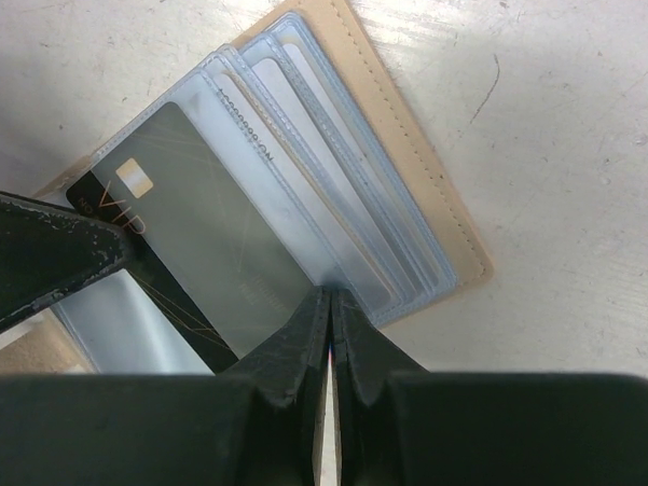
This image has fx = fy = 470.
### Roughly how far is pixel [620, 337] from pixel [592, 251] in the actual scene (cm)? No need to be exact.
3 cm.

### For pixel [557, 128] and pixel [136, 348], whose distance to the camera is larger?
Pixel [136, 348].

### What's the distance from my viewpoint to pixel [427, 228] (cm)? No need to be exact.
15 cm.

### Pixel [47, 313] is it farther from camera than pixel [592, 251]?
Yes.

### What's the depth of pixel [596, 324] in this frame (cm)? No need to be exact.
15 cm.

### Pixel [620, 337] — depth (cm)? No need to be exact.
15 cm.

